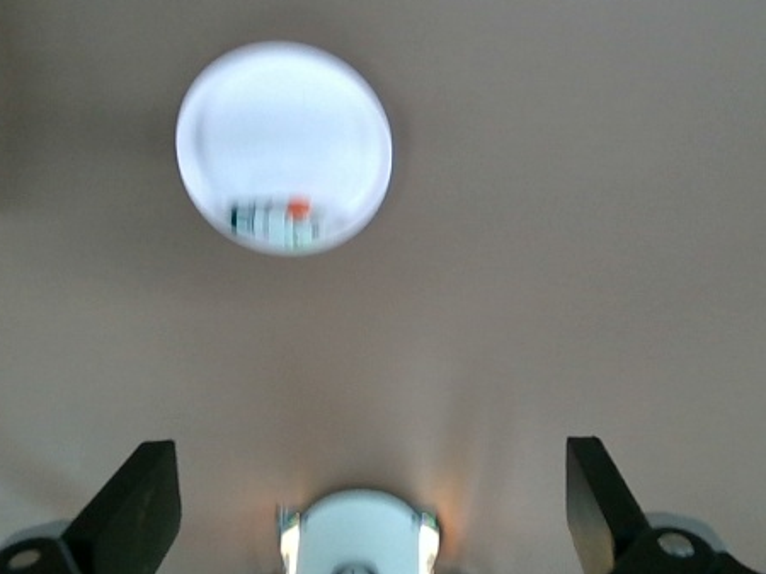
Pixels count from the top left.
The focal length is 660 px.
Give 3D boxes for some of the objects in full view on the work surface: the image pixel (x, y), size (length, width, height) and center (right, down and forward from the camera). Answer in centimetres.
- white round plate: [285, 149]; [18.0, 17.7, 3.3]; [-8.5, -11.6, 56.4] cm

